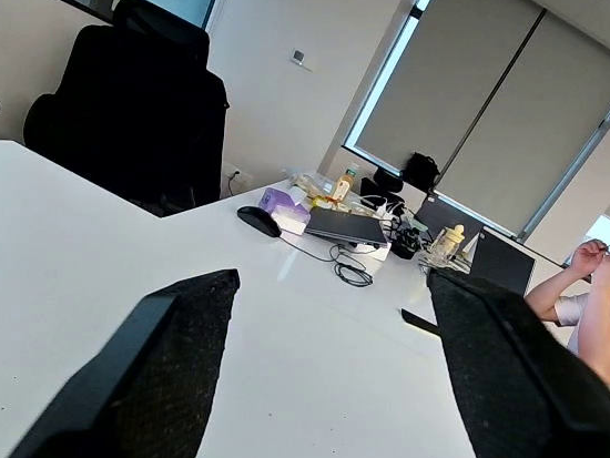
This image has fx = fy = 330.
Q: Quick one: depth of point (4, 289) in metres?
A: The camera is 0.294 m from point (4, 289).
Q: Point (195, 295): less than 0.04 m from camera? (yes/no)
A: No.
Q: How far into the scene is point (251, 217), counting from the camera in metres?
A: Around 0.711 m.
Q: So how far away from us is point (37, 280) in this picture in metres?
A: Approximately 0.320 m.
